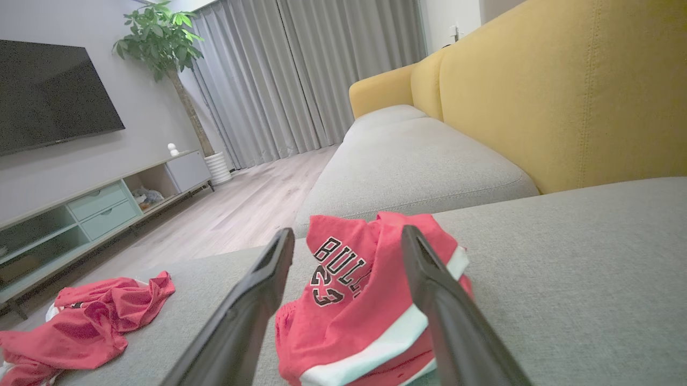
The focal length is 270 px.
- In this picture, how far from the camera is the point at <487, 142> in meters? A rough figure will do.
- 0.8 m
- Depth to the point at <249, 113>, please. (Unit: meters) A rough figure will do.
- 3.7 m
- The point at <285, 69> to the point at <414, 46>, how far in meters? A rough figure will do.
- 1.6 m
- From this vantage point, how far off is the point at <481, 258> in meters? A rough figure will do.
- 0.3 m
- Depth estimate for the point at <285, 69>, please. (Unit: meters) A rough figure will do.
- 3.4 m
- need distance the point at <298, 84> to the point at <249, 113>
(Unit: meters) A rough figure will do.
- 0.8 m
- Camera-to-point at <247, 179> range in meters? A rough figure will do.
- 3.1 m
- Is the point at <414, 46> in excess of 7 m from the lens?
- no
